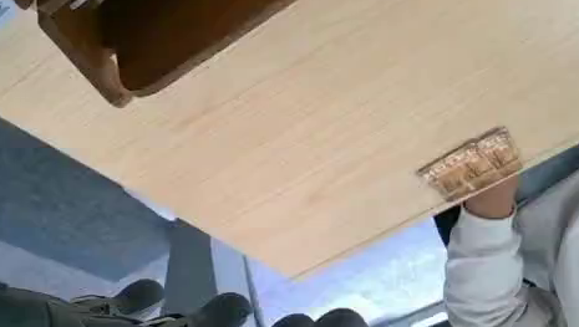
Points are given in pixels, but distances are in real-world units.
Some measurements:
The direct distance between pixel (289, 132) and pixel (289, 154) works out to 1.1 in.
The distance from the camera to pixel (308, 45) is 13.1 in.
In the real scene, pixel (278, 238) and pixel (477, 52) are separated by 9.6 in, point to point.
